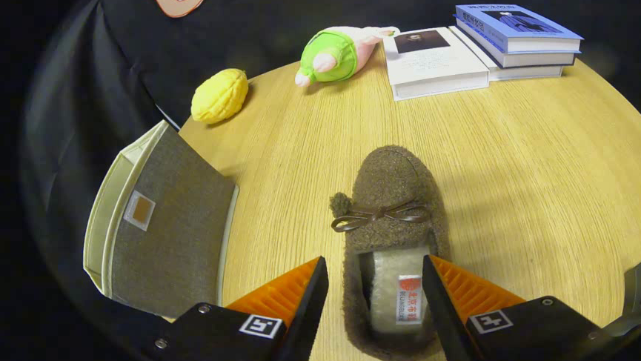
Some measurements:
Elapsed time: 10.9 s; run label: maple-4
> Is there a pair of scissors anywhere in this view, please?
No
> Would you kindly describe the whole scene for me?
A fuzzy brown shoe with a bow rests on a light wooden table, between two black and orange gripper fingers. Behind it are a lumpy yellow object, a pink and green plush and some books, with a grey fabric box on the left. Dark cloth hangs in the background.
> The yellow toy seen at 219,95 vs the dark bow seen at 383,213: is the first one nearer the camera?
no
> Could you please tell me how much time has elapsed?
The elapsed time is 10.9 s.
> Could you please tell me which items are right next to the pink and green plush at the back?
The books
